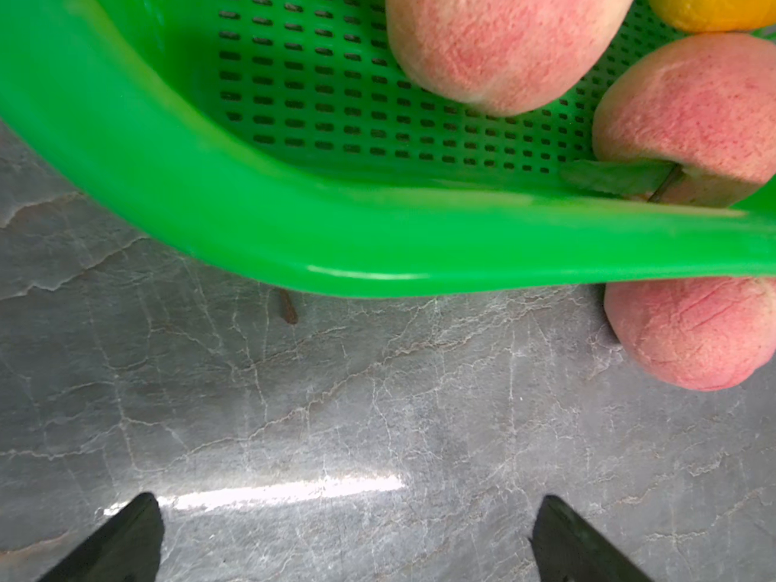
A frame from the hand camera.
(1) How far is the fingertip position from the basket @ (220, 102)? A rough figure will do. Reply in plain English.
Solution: The gap is 13 centimetres.
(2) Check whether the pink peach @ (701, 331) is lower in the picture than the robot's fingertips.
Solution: No.
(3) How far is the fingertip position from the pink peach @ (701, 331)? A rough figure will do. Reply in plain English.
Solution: The gap is 18 centimetres.
